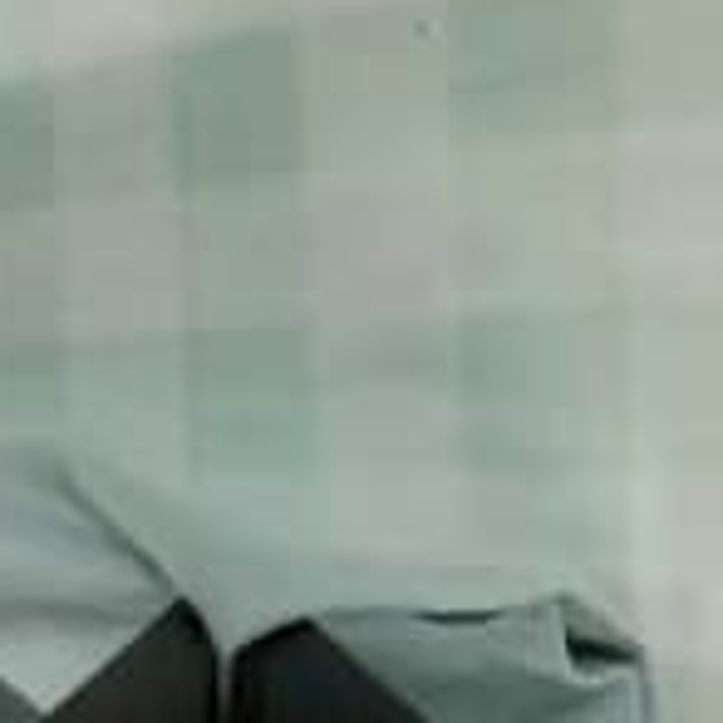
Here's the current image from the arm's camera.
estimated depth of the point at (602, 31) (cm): 28.1
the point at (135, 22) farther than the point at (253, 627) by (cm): 15.7
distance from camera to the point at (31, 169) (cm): 34.2
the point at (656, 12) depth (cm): 27.6
